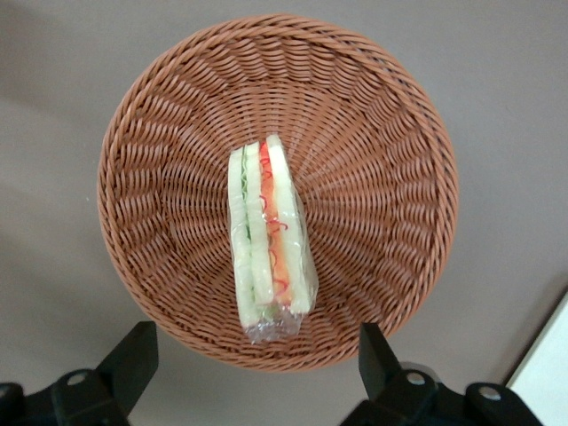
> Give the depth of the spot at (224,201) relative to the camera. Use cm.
31.8cm
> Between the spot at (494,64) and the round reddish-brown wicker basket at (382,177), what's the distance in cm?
13.5cm
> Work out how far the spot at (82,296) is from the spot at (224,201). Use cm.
19.7cm
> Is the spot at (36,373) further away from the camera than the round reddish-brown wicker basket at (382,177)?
yes
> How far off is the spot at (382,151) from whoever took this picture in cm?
30.5cm
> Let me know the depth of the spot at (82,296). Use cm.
36.8cm
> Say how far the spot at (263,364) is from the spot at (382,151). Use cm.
21.8cm
